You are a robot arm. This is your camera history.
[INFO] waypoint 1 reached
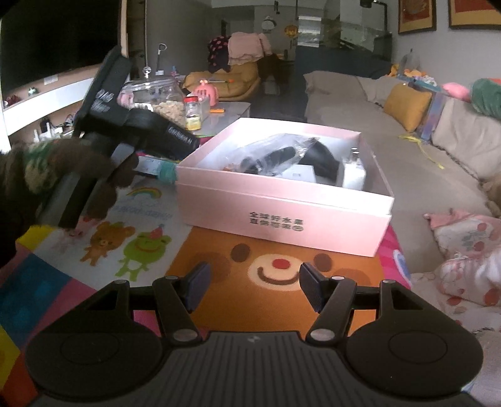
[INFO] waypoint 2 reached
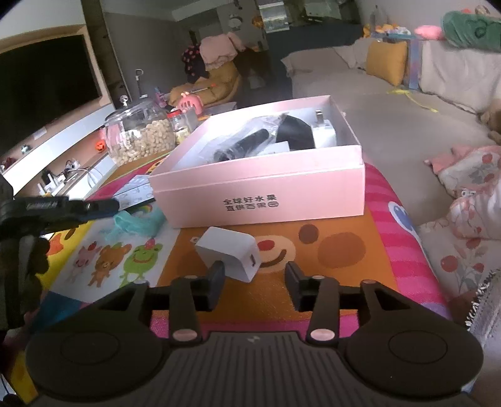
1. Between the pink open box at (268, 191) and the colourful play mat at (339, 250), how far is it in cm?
7.5
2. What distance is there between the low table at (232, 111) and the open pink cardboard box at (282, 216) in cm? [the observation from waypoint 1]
116.2
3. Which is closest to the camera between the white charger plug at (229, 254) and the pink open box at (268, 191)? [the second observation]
white charger plug
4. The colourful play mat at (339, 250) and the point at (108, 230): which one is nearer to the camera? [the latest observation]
colourful play mat at (339, 250)
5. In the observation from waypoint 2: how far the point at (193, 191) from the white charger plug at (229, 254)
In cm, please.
8.0
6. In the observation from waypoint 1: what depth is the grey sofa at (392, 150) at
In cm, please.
68.8
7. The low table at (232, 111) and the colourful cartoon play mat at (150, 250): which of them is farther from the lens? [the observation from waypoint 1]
low table
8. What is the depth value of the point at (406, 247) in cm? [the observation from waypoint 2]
15.8
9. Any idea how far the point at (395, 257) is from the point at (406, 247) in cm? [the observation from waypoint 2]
1.7
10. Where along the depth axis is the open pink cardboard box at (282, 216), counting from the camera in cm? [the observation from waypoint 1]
20.4
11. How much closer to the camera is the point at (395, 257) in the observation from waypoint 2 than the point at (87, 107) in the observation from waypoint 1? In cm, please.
2.3
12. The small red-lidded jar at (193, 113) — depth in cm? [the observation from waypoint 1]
90.0
